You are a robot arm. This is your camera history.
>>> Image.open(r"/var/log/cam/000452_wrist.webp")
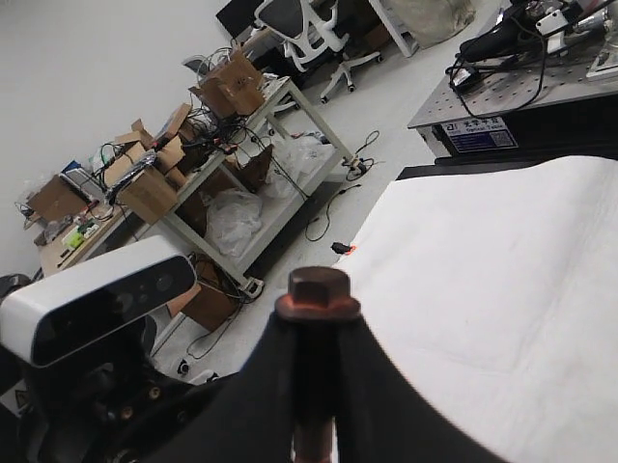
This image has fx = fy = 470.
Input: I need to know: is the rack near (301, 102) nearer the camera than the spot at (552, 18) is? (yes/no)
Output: no
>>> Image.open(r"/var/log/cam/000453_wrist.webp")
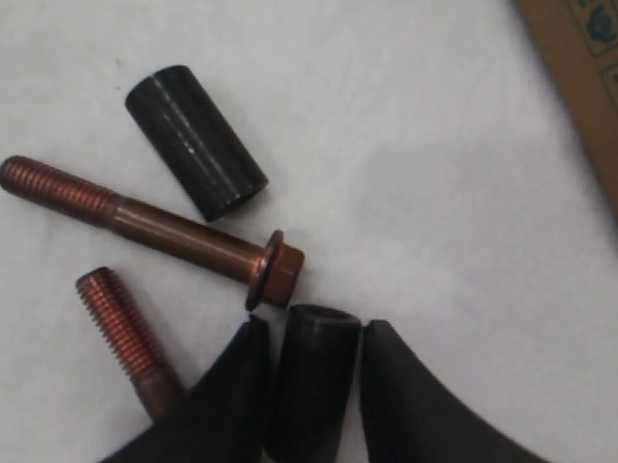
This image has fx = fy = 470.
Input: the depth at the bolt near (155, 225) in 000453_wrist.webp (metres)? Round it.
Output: 0.1m
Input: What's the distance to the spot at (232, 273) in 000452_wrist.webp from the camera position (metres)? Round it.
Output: 2.5m
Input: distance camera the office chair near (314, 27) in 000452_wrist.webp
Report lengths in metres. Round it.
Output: 3.7m
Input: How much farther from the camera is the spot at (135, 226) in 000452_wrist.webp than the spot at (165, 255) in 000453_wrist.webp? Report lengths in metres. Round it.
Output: 2.6m
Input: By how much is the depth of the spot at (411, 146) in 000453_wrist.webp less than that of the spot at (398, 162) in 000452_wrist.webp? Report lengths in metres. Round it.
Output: 2.4m
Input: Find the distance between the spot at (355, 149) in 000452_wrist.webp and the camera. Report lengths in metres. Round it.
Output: 3.0m
